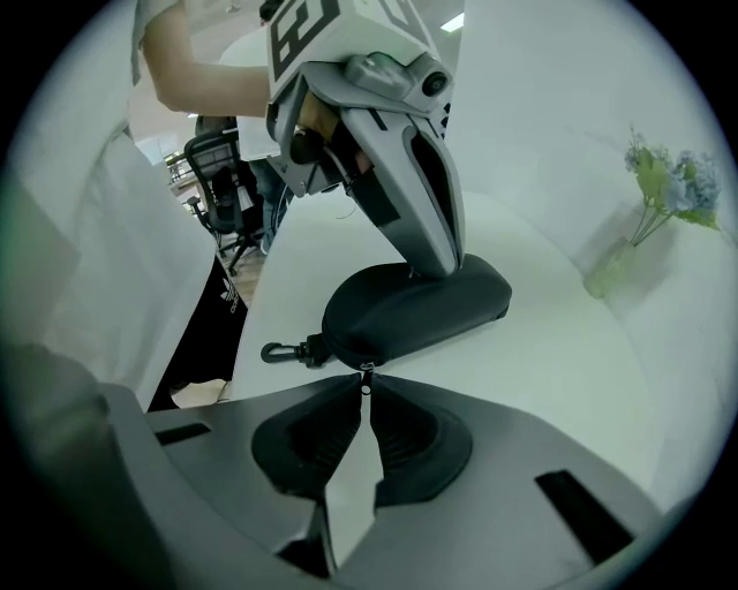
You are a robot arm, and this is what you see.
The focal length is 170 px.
Q: Estimate the distance from the camera to the chair located at (219, 186). I need it in inches.
A: 28.5in
Q: Estimate the distance from the camera to the clip located at (284, 353). I need it in inches.
A: 5.0in
Q: Estimate the distance from the camera to the point at (509, 275). I need it in inches.
A: 8.3in
Q: Estimate the distance from the camera to the point at (258, 393). I need it in inches.
A: 4.1in
